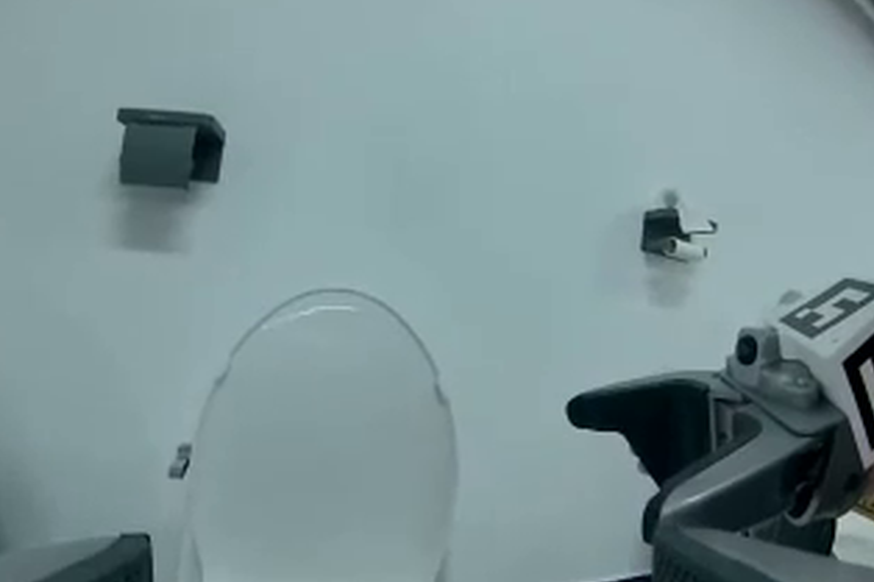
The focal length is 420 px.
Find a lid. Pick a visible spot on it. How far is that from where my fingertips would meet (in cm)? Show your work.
Where the fingertips would meet: at (443, 522), depth ≈ 11.0 cm
Lid: at (324, 460), depth ≈ 53.2 cm
Forward = object depth − fingertip depth = 53.2 − 11.0 = 42.2 cm
Right of the fingertips ≈ -12.7 cm
Down from the fingertips ≈ 11.9 cm
Straight-line distance = √(forward² + right² + down²) = √(42.2² + (-12.7)² + 11.9²) = 45.6 cm
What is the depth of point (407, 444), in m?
0.557
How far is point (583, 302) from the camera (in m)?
0.930
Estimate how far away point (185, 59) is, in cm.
69.6
